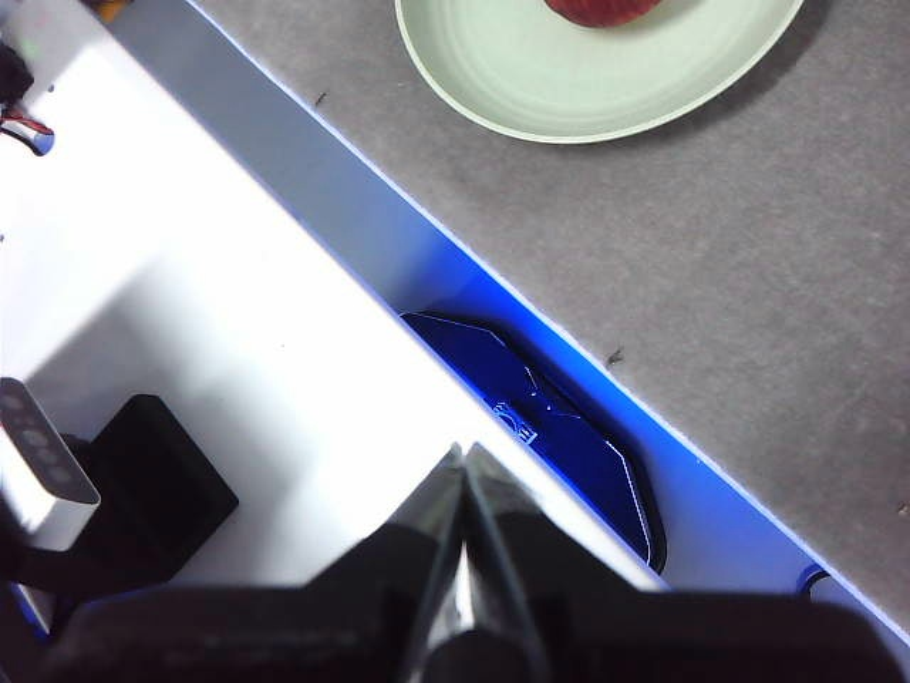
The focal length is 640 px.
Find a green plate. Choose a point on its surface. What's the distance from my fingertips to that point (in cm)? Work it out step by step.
Where the fingertips would meet: pixel (465, 463), depth ~ 13.4 cm
Green plate: pixel (569, 78), depth ~ 31.9 cm
Forward = object depth - fingertip depth = 31.9 - 13.4 = 18.5 cm
Right of the fingertips ~ 5.1 cm
Down from the fingertips ~ -15.5 cm
Straight-line distance = sqrt(forward**2 + right**2 + down**2) = sqrt(18.5**2 + 5.1**2 + (-15.5)**2) = 24.7 cm
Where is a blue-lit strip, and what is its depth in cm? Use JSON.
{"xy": [512, 386], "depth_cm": 99.5}
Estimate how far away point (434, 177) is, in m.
0.338
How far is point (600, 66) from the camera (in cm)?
31.5
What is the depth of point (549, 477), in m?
0.301
